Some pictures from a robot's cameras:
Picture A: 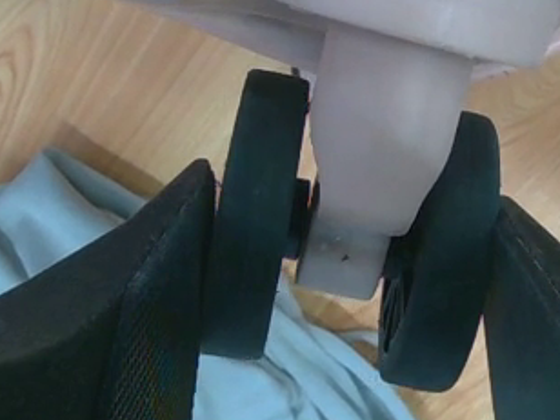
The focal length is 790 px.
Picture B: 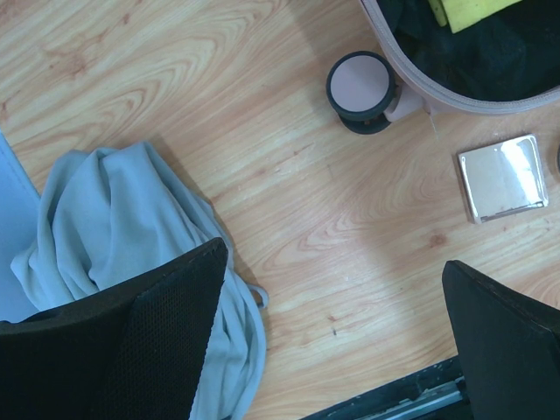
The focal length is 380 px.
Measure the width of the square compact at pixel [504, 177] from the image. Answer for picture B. 7.0 cm
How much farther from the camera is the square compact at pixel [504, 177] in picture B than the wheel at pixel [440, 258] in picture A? 21.2 cm
